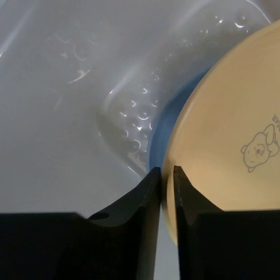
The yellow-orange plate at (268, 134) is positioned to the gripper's right.
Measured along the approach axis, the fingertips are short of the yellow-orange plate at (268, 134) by 4 cm.
